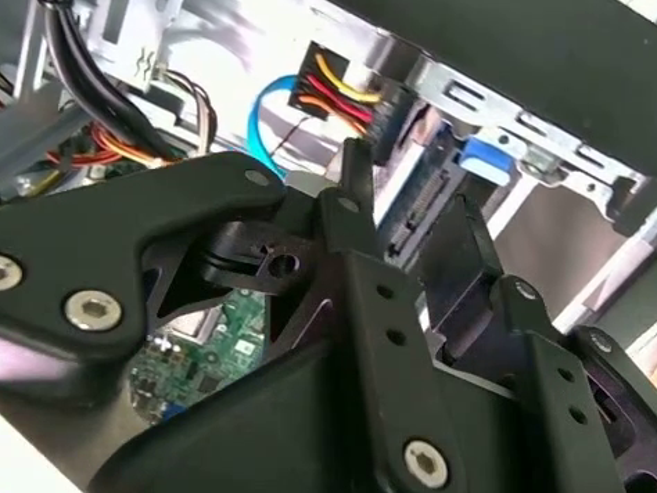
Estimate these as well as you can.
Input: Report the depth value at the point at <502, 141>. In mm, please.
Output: Approximately 176 millimeters.
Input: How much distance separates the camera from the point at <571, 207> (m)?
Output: Approximately 0.259 meters.
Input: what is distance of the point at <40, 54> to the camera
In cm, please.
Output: Approximately 23.3 centimeters.
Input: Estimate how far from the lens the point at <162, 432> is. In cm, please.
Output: Approximately 6.4 centimeters.
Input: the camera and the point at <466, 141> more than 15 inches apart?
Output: No.
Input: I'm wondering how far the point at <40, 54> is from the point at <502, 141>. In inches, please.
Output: Approximately 7.5 inches.
